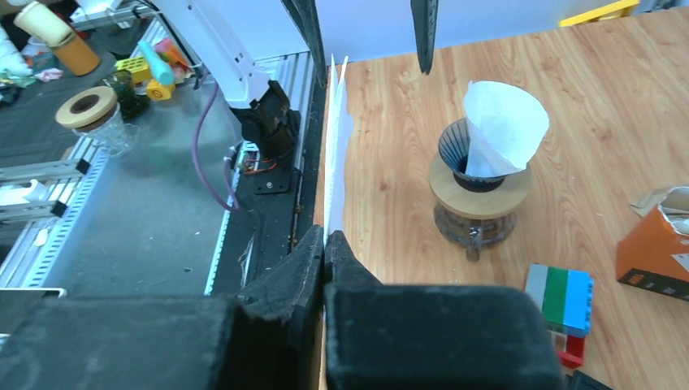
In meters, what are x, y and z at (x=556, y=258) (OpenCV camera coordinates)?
(0.284, 0.086, 0.454)

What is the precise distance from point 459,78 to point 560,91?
175 millimetres

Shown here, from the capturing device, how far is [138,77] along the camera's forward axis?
2.854 ft

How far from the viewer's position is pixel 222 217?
0.614 metres

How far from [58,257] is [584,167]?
0.919 m

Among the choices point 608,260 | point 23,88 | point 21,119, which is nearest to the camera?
point 608,260

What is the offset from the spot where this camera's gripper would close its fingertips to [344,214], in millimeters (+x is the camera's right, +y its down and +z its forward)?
(11, 16, 419)

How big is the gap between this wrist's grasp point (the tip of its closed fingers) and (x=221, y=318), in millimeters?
113

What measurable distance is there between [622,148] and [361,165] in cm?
39.9

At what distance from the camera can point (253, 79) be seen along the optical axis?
525mm

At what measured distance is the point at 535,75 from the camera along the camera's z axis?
638mm

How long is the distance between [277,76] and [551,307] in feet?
2.285

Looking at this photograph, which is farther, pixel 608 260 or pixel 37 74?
pixel 37 74

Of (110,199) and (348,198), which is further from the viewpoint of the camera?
(110,199)

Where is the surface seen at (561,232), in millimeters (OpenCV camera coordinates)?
(300, 54, 470)

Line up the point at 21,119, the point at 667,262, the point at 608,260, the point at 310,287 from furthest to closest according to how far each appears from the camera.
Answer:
the point at 21,119 → the point at 608,260 → the point at 667,262 → the point at 310,287

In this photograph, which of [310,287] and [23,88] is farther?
[23,88]

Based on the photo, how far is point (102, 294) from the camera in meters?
0.582

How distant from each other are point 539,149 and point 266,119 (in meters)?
0.439

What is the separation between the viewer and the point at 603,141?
1.746 feet

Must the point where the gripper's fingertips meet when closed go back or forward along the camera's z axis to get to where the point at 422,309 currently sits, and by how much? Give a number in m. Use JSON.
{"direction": "back", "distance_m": 0.116}

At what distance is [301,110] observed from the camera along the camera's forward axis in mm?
729

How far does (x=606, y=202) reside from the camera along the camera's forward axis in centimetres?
47.9

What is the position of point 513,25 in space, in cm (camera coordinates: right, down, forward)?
(37.6, -36.6, 75.5)

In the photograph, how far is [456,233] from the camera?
47.1 centimetres

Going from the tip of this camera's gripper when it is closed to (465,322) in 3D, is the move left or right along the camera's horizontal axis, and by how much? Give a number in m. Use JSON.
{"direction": "right", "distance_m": 0.018}

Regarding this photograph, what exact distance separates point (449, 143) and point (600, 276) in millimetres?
254
